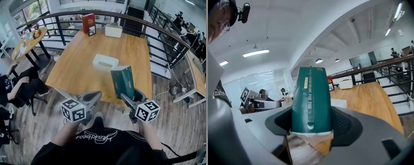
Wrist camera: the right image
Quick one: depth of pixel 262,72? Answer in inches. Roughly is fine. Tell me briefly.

Looking through the camera, pixel 262,72 is about 98 in away.

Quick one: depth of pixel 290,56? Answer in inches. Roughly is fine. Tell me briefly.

Looking through the camera, pixel 290,56 is about 118 in away.

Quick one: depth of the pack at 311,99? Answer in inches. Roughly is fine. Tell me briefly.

Looking through the camera, the pack at 311,99 is about 3 in away.

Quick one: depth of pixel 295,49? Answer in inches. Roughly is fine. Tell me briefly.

Looking through the camera, pixel 295,49 is about 94 in away.

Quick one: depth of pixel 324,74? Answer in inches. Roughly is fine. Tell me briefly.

Looking through the camera, pixel 324,74 is about 4 in away.

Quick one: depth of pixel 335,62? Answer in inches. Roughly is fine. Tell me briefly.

Looking through the camera, pixel 335,62 is about 232 in away.

